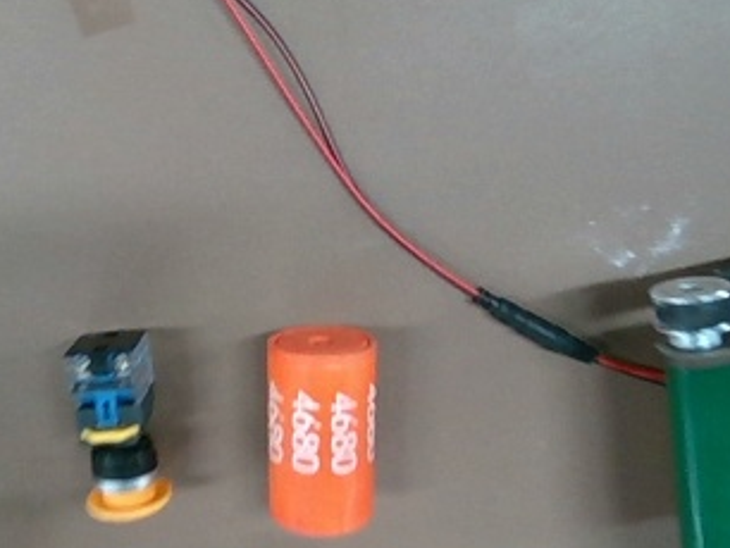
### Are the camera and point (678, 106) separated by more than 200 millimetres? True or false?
True.

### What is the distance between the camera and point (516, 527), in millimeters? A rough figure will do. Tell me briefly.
Somewhere near 438 millimetres.

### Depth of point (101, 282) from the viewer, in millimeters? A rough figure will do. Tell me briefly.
The camera is 399 millimetres from point (101, 282).

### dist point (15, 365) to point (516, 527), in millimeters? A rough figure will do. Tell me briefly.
Around 245 millimetres, point to point.

